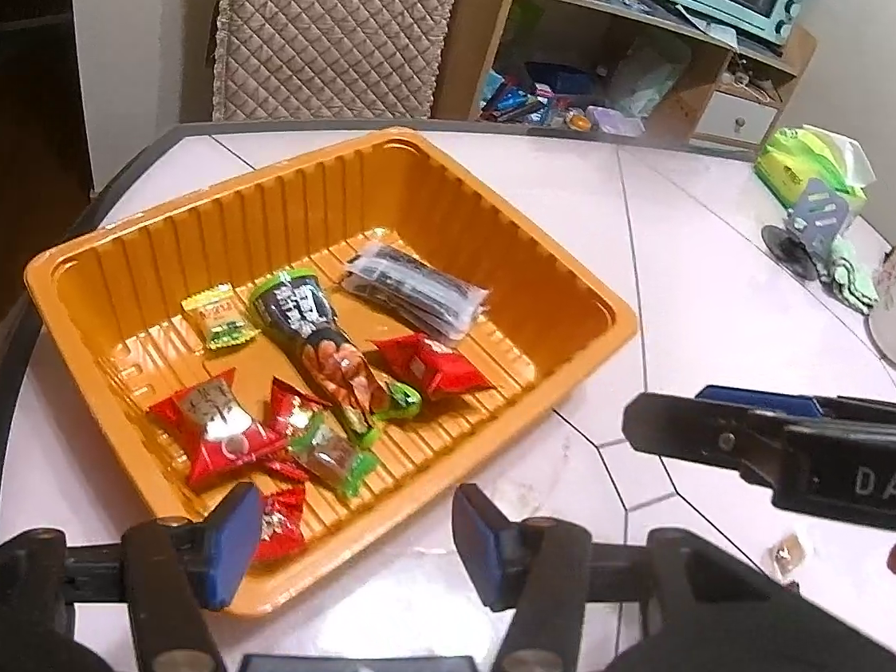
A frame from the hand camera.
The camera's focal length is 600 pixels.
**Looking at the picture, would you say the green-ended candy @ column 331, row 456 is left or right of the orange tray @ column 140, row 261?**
right

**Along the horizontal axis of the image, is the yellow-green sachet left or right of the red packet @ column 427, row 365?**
left

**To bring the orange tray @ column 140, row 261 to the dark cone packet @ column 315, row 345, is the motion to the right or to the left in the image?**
right

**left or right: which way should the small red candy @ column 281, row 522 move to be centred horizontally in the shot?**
right

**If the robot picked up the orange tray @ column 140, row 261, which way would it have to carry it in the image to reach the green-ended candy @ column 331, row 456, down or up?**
down

